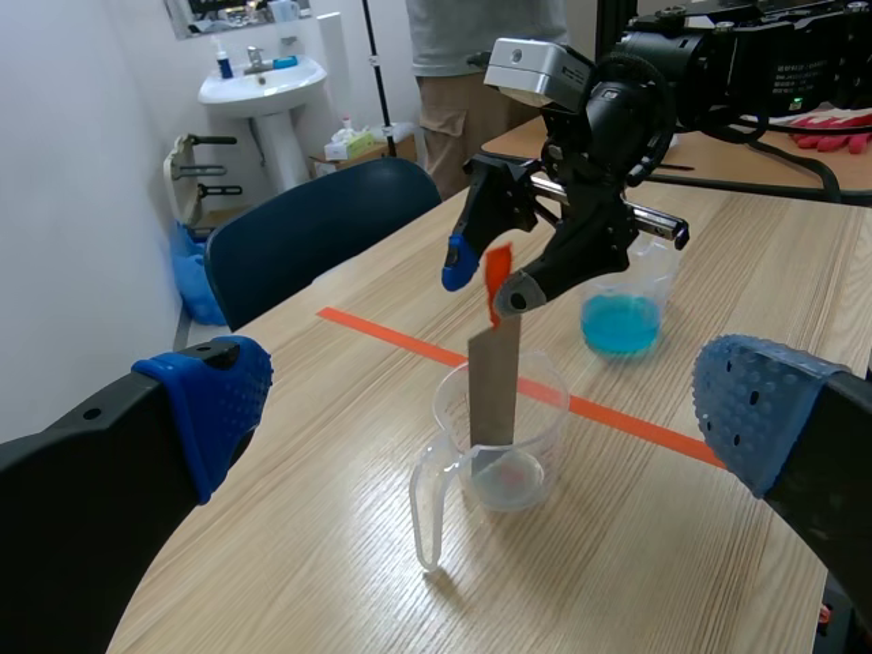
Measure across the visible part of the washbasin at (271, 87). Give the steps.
True span: about 53.9 cm
Opposite edges: (199, 100), (324, 78)
Apparent span = sqrt((324 - 199)^2 + (100 - 78)^2) = 127 px
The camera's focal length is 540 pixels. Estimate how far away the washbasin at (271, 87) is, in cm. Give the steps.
Distance from the camera = focal length * true span / apparent span = 540 * 53.9 / 127 = 229.2 cm
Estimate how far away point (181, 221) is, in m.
2.17
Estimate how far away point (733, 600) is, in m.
0.32
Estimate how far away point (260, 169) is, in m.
2.67
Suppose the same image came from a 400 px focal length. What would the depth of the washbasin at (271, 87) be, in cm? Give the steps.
Distance from the camera = focal length * true span / apparent span = 400 * 53.9 / 127 = 169.8 cm
